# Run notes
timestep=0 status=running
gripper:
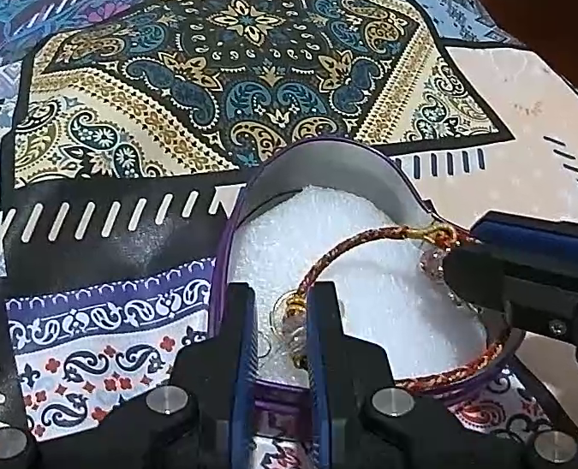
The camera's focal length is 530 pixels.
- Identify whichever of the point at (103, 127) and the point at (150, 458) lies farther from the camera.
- The point at (103, 127)
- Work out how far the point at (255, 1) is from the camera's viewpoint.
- 261 mm
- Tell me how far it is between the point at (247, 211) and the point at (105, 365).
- 68 mm
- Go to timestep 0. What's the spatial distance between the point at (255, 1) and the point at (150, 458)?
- 247 mm
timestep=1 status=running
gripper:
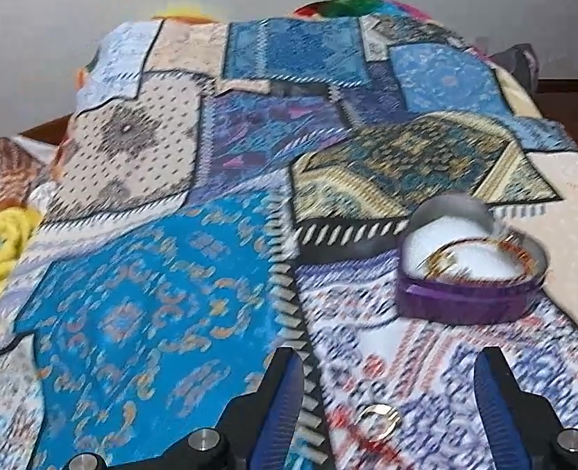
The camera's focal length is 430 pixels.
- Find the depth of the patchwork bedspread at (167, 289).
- 294 mm
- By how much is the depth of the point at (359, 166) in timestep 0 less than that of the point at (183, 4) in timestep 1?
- 1108 mm
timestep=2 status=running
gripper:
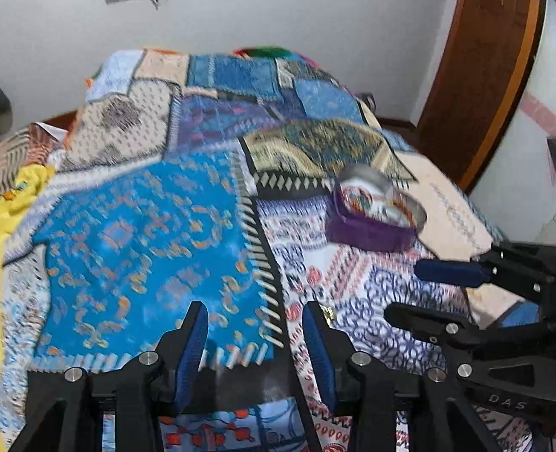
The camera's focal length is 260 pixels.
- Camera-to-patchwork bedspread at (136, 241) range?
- 192 mm
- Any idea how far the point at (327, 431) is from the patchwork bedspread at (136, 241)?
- 199 mm
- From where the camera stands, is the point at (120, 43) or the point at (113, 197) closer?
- The point at (113, 197)
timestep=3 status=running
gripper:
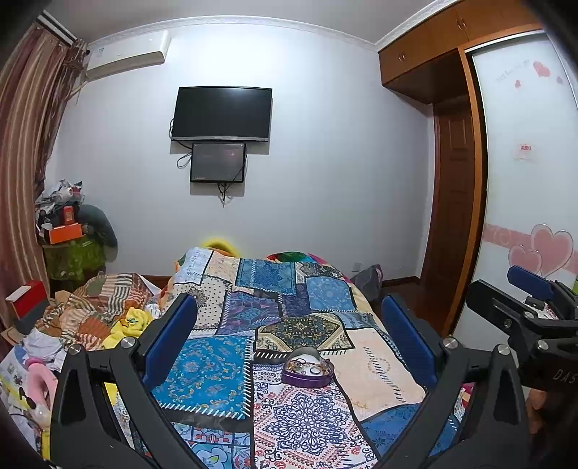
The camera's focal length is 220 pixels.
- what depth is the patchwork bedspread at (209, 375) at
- 346 mm
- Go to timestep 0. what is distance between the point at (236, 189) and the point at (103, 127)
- 57 mm
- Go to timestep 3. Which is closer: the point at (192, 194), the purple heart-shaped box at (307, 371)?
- The purple heart-shaped box at (307, 371)
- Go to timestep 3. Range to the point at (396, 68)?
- 1429 mm
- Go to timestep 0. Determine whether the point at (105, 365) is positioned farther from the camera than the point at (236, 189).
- Nope
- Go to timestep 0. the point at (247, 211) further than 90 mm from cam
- Yep
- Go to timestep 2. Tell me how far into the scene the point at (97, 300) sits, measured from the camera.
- 154 mm
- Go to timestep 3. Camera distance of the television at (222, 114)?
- 1391 mm
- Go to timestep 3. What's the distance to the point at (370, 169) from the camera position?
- 1822 mm
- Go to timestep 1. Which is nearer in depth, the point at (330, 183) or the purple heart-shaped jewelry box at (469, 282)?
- The purple heart-shaped jewelry box at (469, 282)
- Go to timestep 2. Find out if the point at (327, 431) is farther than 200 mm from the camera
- Nope
